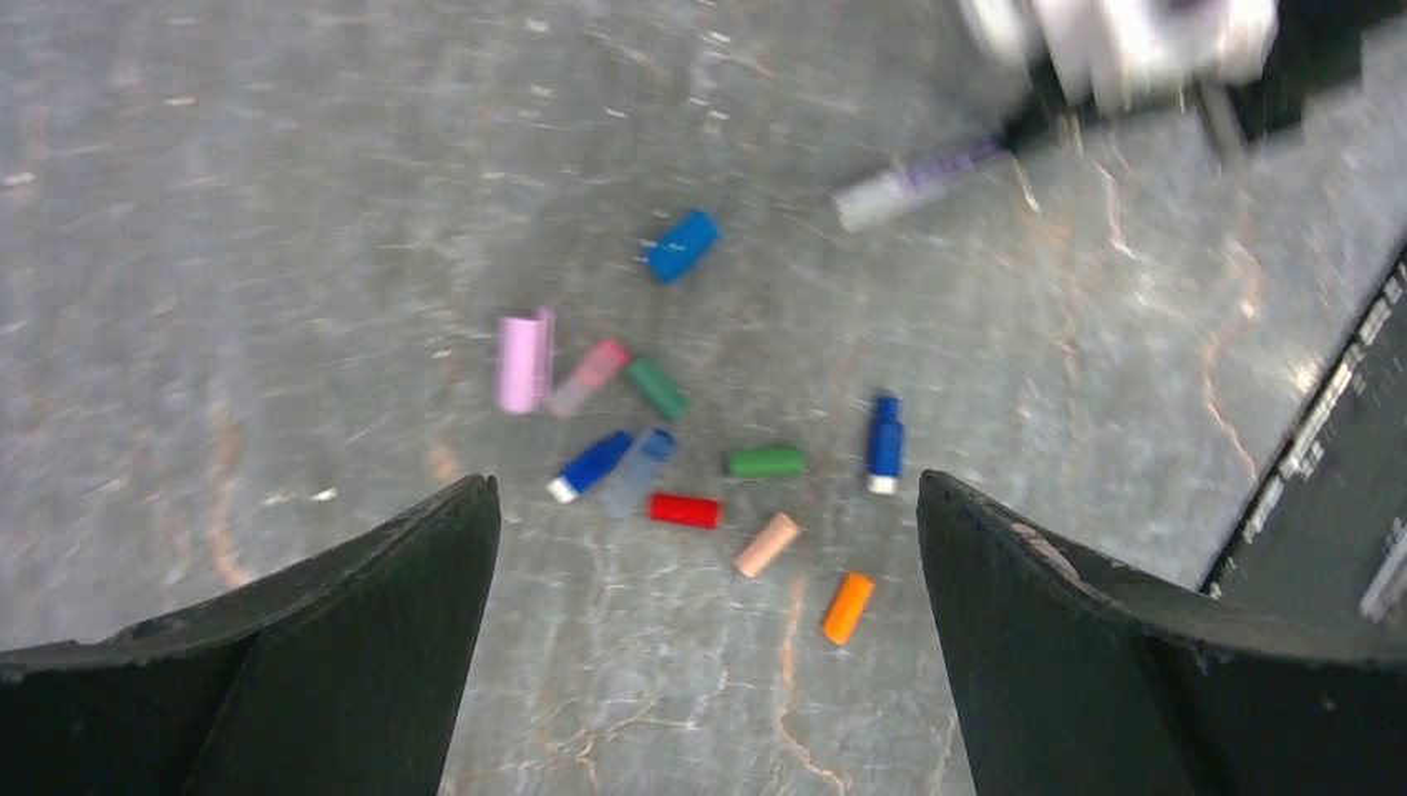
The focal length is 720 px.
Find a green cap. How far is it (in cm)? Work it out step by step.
Position in the image: (657, 385)
Endpoints: (633, 361), (682, 413)
Apparent span = √((682 - 633)² + (413 - 361)²) = 71 px
Real span ≈ 3.1 cm
Depth = focal length × real span / apparent span = 720 × 3.1 / 71 = 31.4 cm
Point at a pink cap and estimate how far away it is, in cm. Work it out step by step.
Position in the image: (525, 332)
Endpoints: (524, 412), (527, 319)
Apparent span = √((527 - 524)² + (412 - 319)²) = 93 px
Real span ≈ 3.8 cm
Depth = focal length × real span / apparent span = 720 × 3.8 / 93 = 29.4 cm
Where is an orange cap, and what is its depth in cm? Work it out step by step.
Position in the image: (851, 596)
Endpoints: (831, 639), (863, 575)
Apparent span = √((863 - 831)² + (639 - 575)²) = 72 px
Real span ≈ 3.2 cm
Depth = focal length × real span / apparent span = 720 × 3.2 / 72 = 32.0 cm
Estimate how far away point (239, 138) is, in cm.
30.3
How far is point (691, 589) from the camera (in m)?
0.33
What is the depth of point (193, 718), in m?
0.06
